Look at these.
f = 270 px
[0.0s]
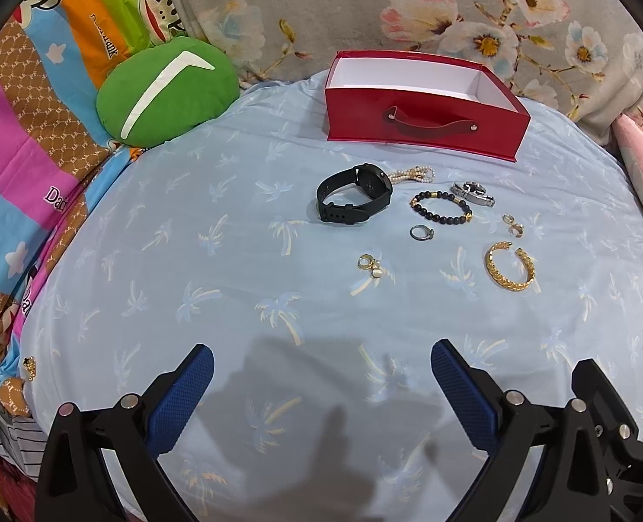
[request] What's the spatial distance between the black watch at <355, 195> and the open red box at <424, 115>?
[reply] 0.174 metres
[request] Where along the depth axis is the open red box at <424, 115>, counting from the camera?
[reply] 0.323 metres
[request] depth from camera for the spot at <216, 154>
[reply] 0.400 metres
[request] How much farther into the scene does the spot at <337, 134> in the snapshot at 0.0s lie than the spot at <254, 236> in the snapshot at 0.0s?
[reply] 0.108 metres
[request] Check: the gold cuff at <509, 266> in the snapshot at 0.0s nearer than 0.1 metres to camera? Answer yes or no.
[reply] no
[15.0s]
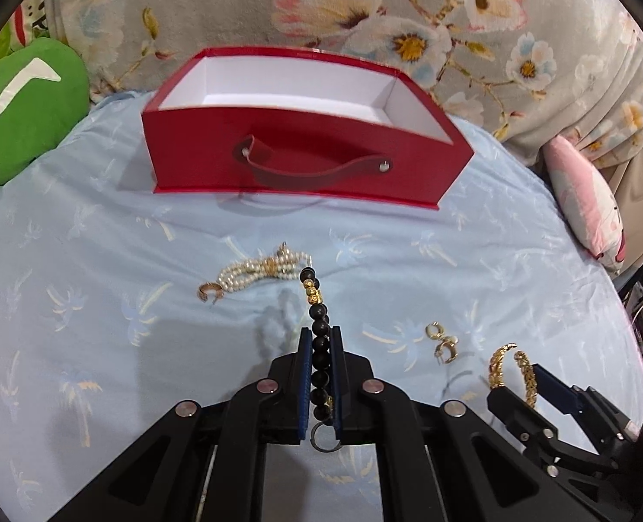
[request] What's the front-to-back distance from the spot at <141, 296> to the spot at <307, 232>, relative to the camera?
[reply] 0.072 metres
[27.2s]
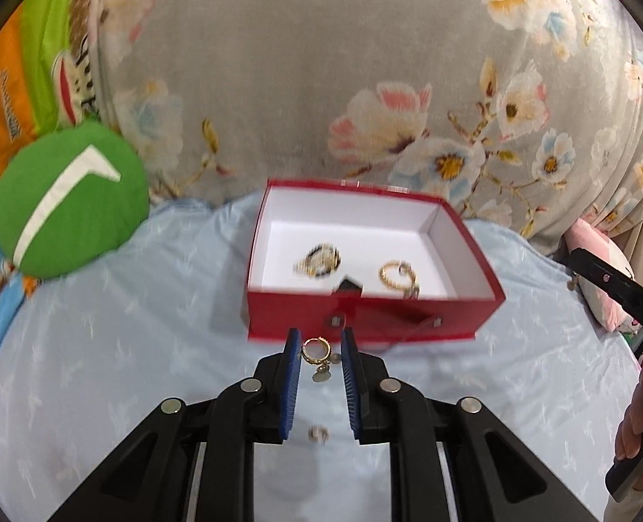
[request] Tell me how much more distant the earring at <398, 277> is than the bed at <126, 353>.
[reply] 0.168 metres
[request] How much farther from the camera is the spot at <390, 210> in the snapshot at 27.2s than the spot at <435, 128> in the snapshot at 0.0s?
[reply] 0.162 metres
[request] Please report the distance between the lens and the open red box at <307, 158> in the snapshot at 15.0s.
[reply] 0.226 metres
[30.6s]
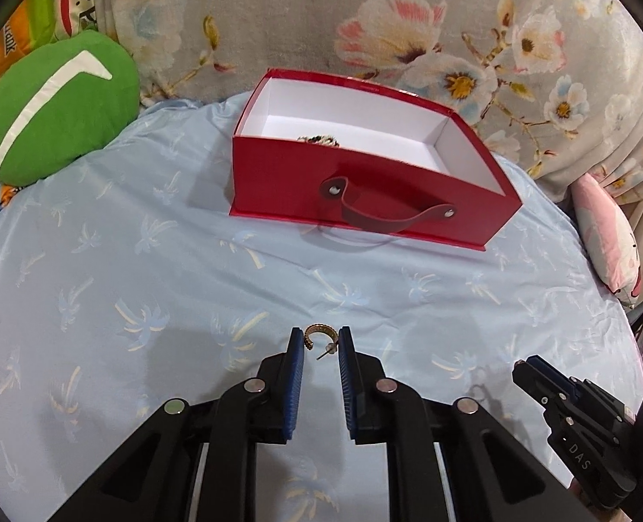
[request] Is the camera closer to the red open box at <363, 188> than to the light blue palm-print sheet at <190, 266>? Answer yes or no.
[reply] no
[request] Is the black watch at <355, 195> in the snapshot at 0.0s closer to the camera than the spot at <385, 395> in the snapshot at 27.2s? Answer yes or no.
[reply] no
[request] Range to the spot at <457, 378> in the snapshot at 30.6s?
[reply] 0.188 metres
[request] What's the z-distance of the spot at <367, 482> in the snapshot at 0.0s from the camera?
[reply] 0.134 metres
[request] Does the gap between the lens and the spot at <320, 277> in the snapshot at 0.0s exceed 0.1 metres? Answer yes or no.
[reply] yes
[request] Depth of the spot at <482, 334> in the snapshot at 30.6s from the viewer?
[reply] 0.223 metres
